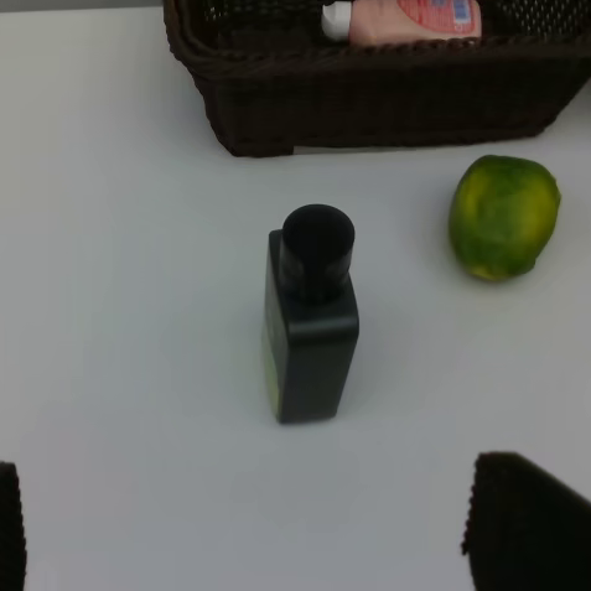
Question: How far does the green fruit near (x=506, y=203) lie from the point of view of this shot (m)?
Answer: approx. 0.438 meters

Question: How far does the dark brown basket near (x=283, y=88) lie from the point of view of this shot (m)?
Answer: approx. 0.465 meters

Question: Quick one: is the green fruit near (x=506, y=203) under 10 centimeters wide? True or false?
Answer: true

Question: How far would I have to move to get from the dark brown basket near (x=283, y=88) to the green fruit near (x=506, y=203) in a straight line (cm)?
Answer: approx. 14.9 centimeters

